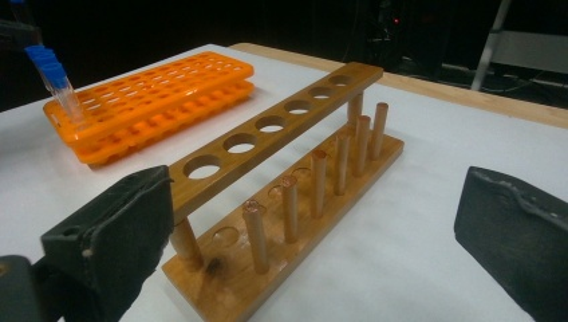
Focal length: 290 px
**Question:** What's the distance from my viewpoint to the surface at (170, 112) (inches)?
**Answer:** 14.4 inches

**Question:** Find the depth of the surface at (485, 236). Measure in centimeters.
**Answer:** 7.6 centimeters

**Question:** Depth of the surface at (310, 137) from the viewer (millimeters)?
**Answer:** 342 millimeters

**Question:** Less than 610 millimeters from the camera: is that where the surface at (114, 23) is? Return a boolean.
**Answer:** false

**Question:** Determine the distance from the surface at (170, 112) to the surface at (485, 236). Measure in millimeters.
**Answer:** 357 millimeters

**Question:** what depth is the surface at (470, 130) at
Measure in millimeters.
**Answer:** 330 millimeters

